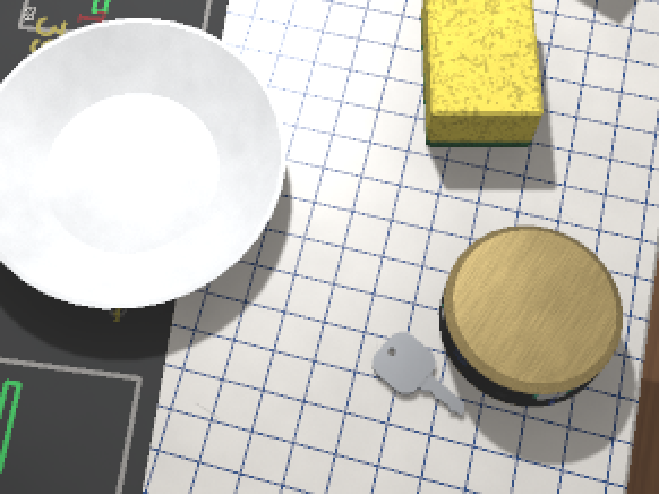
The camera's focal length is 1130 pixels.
Tell me the distance from the viewpoint to the can near (531, 316). I need it in cm.
55.9 cm.
Tell me the distance from the viewpoint to the key near (413, 370). I need it in cm.
58.1 cm.
Tell me the distance from the viewpoint to pixel (558, 239). I need it in cm.
57.3 cm.
Tell me the distance from the viewpoint to pixel (263, 128). I need it in cm.
60.9 cm.
Tell me the distance from the viewpoint to pixel (540, 268). I need it in cm.
56.8 cm.
Tell me the distance from the viewpoint to pixel (454, 105). I need it in cm.
59.3 cm.
Length of the straight line joining the can near (531, 316) and the key near (413, 370) in cm?
6.6 cm.
